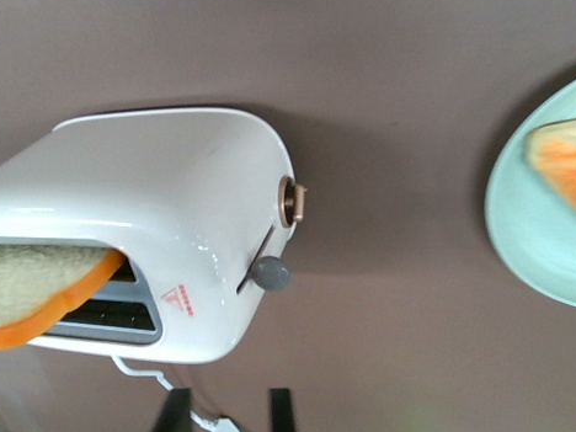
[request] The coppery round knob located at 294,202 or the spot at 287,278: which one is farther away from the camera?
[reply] The coppery round knob located at 294,202.
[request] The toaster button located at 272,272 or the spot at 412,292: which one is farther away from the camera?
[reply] The spot at 412,292.
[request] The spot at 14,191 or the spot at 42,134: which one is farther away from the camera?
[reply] The spot at 42,134.
